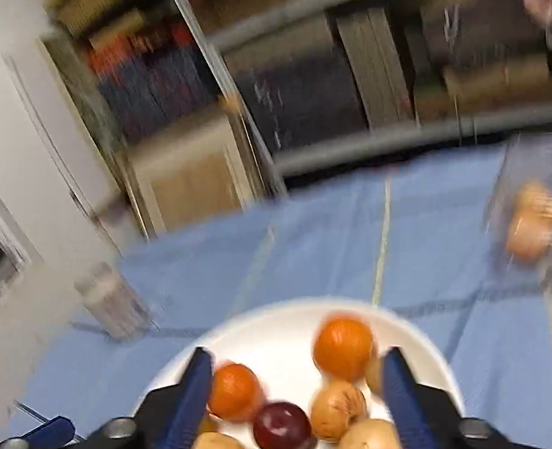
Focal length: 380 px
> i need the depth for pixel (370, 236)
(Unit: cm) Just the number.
40.5
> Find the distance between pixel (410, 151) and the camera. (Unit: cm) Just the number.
120.2
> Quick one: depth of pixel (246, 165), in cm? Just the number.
131.5
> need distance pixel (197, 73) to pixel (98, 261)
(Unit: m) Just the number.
0.862
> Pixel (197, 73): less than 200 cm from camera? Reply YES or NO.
YES
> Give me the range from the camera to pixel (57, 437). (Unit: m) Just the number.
0.182
